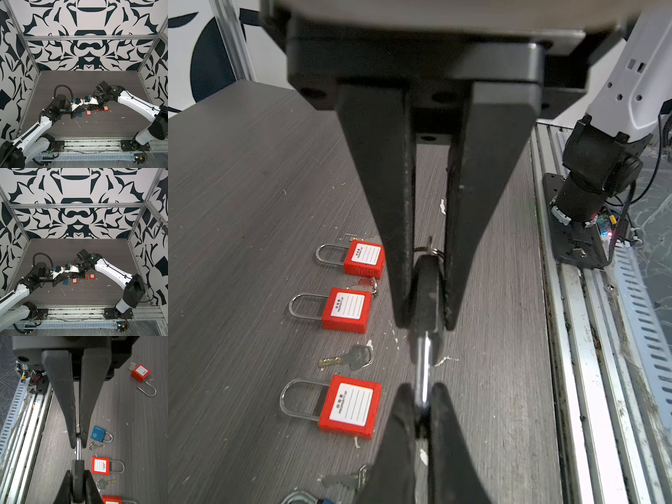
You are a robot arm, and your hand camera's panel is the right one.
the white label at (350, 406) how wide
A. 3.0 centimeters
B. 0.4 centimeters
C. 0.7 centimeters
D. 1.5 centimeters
A.
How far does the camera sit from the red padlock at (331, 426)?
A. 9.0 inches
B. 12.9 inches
A.
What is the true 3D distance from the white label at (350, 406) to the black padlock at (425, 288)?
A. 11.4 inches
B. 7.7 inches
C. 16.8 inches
B.
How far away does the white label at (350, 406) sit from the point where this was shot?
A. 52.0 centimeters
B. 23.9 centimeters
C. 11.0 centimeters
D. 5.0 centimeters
B.
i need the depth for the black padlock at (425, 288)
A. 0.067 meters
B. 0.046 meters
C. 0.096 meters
C.
